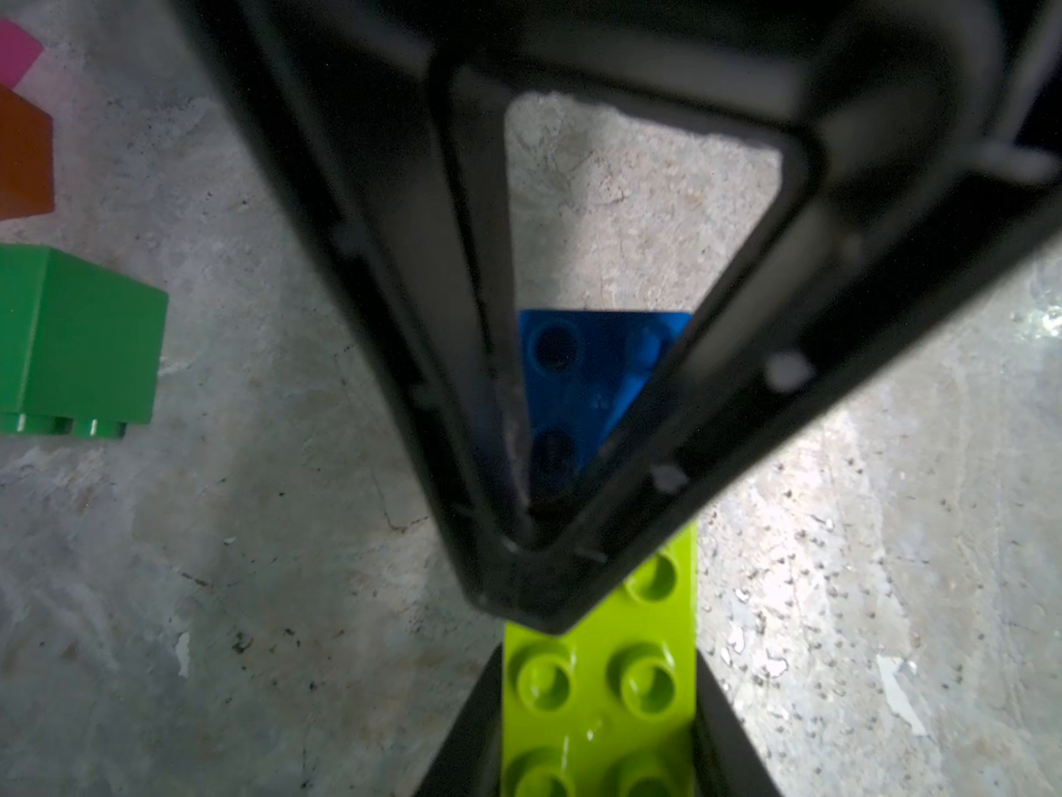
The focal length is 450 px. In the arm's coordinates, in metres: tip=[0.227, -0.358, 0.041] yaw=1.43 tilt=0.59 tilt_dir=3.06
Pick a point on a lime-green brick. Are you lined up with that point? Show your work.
Lime-green brick: at (600, 705)
Where the gripper would land: (590, 659)
Offset right in the image ≈ 0.003 m
Offset up in the image ≈ 0.003 m
Image right, in the arm's axes = (cos(yaw), sin(yaw)) = (cos(1.43), sin(1.43)) = (0.140, 0.990)
Image up, in the arm's axes = (-sin(yaw), cos(yaw)) = (-0.990, 0.140)
Move = offset right * image right + offset up * image up = 0.003 * (0.140, 0.990) + 0.003 * (-0.990, 0.140) = (-0.003, 0.003) m
New position = tip + move = (0.227, -0.358) + (-0.003, 0.003) = (0.224, -0.355) m
Distance to move = sqrt((-0.003)^2 + 0.003^2) = 0.004 m
Lined up (within 0.02 m)? 0.004 < 0.02, so yes
